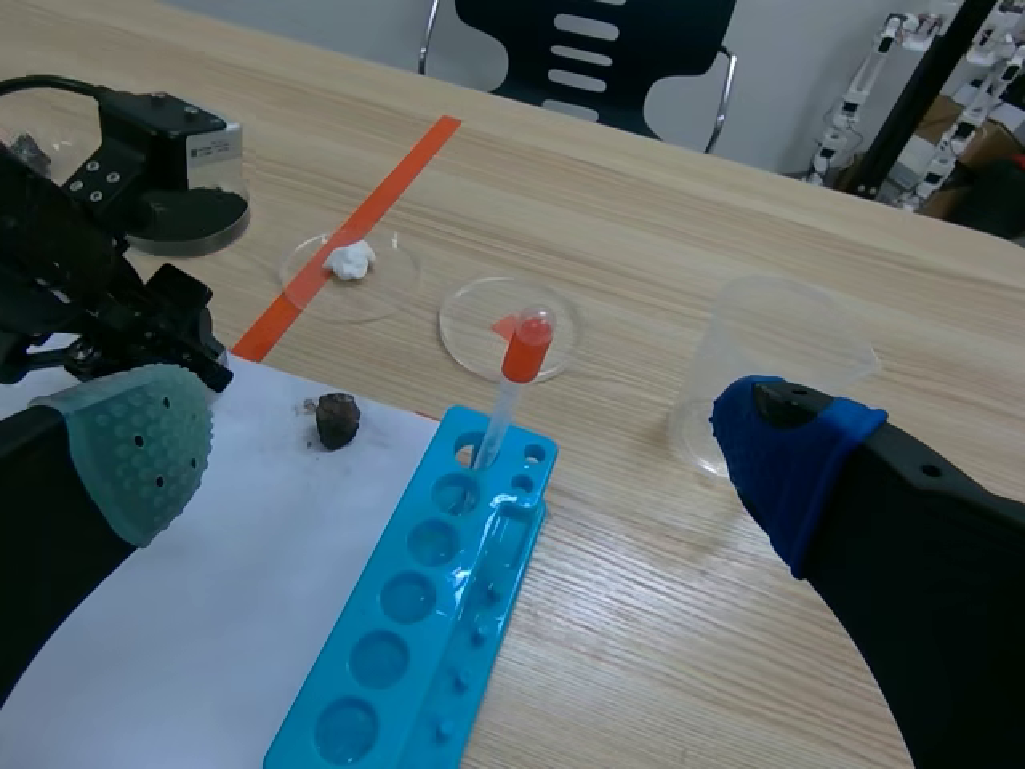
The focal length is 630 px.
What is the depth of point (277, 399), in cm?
34.6
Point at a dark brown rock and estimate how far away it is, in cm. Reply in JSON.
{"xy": [337, 412], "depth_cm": 32.2}
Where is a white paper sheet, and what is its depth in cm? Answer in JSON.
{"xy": [180, 665], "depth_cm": 25.5}
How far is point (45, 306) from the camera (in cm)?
22.7
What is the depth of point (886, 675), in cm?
8.1
